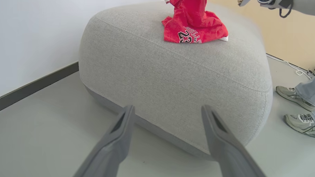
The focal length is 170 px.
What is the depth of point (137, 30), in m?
0.43
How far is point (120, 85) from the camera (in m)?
0.47
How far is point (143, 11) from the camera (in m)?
0.50
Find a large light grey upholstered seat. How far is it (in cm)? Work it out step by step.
Pixel: (174, 70)
Edges: (92, 17), (269, 114)
Span in the image = √((269 − 92)² + (114 − 17)²) = 202 px
Real span ≈ 51.9 cm
Depth = focal length × real span ÷ span in the image = 170 × 51.9 ÷ 202 = 43.7 cm
